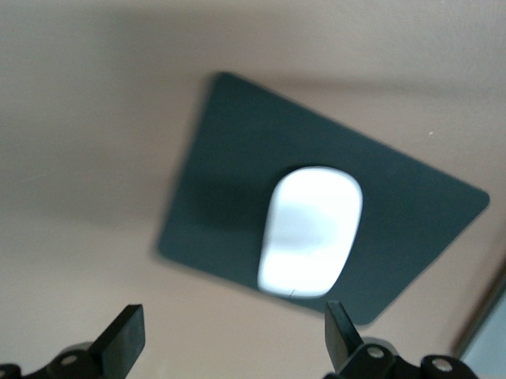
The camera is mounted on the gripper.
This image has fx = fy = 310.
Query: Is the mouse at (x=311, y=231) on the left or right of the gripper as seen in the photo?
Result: Right for the mouse at (x=311, y=231).
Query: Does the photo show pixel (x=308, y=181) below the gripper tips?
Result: No.
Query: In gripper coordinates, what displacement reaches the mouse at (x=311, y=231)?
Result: You'd move 2.0 inches to the right, 1.2 inches up and 2.3 inches forward.
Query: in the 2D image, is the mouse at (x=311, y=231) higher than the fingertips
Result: Yes.
